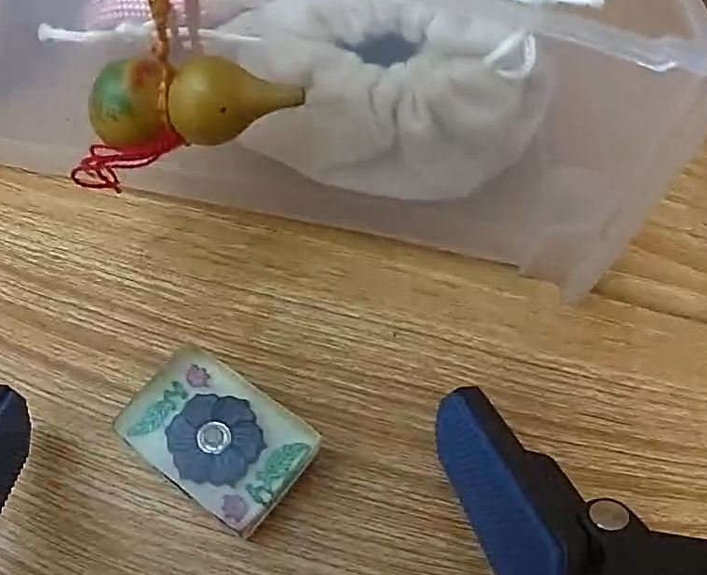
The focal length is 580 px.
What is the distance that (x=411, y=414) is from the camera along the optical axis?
0.422ft

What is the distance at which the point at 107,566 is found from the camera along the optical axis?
0.104m

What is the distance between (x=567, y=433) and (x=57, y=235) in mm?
141

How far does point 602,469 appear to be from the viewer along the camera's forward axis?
126 millimetres

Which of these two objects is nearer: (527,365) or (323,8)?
(323,8)

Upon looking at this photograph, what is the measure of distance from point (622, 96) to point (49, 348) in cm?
13.5

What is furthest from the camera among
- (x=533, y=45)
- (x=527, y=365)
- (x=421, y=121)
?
(x=527, y=365)

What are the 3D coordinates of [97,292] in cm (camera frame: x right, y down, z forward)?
(-6.4, 0.2, 13.5)

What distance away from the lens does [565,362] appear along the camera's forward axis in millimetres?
139

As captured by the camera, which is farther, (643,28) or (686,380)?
(686,380)

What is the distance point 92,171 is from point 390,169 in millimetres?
65

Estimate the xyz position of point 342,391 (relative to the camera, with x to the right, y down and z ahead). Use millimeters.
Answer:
(-2, 23, 130)

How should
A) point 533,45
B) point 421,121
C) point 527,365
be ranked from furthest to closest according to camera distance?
1. point 527,365
2. point 421,121
3. point 533,45

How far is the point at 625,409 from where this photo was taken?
134 mm

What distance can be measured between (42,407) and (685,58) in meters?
0.149

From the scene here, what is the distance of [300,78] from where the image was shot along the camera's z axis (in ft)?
0.339

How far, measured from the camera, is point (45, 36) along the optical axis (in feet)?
0.329

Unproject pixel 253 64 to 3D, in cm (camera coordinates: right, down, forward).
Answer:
(-1.7, -4.1, 10.1)

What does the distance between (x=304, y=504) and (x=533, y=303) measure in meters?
0.075

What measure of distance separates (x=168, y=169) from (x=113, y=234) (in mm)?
24

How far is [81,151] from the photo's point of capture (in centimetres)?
13.8

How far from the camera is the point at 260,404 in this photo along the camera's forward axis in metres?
0.113
